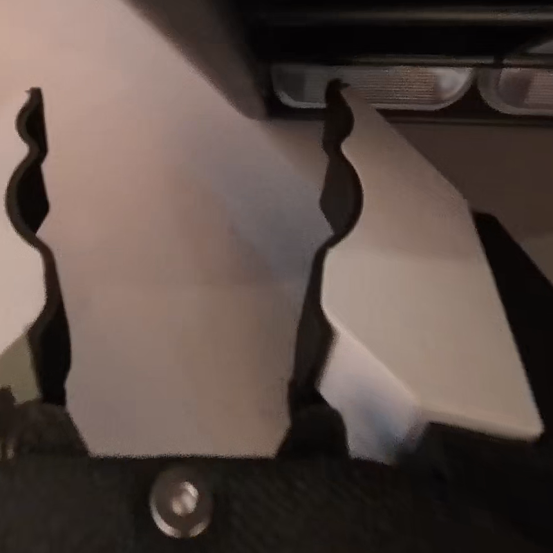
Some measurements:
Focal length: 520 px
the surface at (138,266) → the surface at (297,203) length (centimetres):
7.1
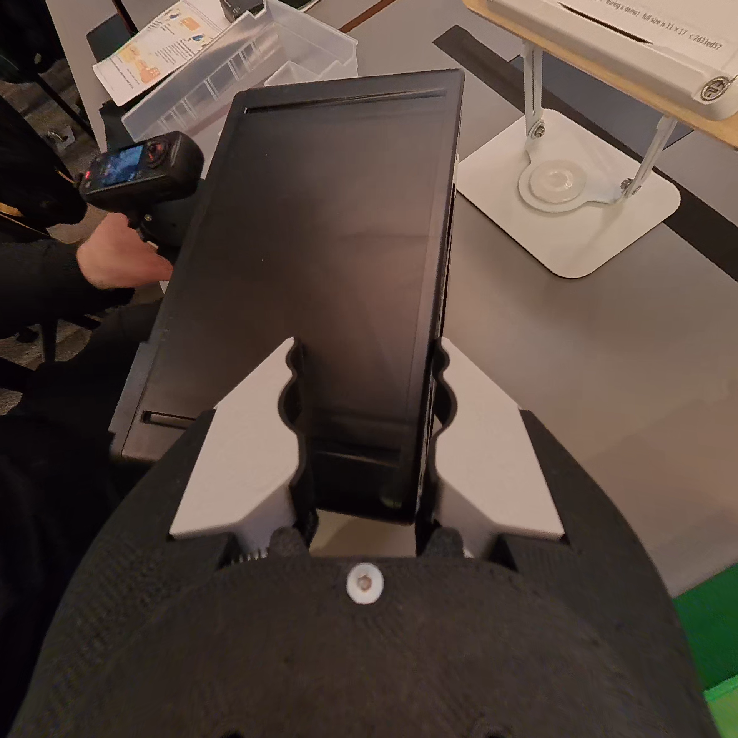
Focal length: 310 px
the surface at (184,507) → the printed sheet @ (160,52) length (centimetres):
87.0
